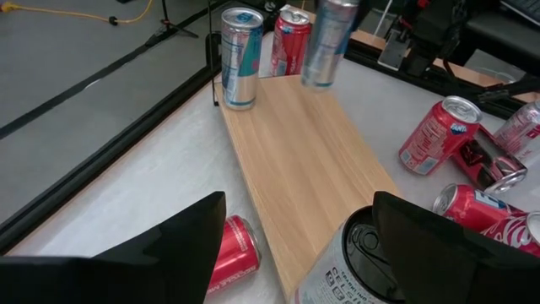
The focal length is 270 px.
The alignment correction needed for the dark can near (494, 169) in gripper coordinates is 0.32 m right and 0.10 m down.
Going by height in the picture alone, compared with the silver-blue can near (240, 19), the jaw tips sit lower.
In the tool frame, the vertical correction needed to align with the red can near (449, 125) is 0.03 m down.
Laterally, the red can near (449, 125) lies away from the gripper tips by 0.23 m right.
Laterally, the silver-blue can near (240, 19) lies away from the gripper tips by 0.05 m left.
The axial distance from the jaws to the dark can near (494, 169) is 0.28 m.
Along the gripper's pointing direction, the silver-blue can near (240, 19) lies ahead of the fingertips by 0.27 m.
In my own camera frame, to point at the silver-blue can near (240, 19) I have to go up.
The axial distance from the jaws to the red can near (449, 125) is 0.27 m.
